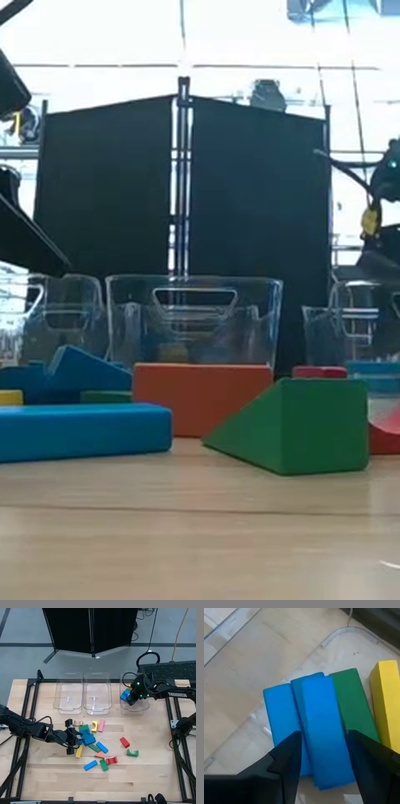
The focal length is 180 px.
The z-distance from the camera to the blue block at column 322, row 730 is 0.127 m.
